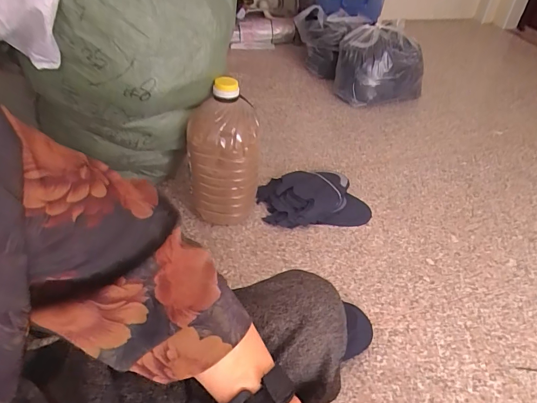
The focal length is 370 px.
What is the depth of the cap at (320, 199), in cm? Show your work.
Endpoints: (257, 202), (360, 199)
Real span ≈ 30.2 cm
Apparent span = sqrt((360 - 257)^2 + (202 - 199)^2) = 103 px
Distance from the camera = focal length * real span / apparent span = 370 * 30.2 / 103 = 108.5 cm
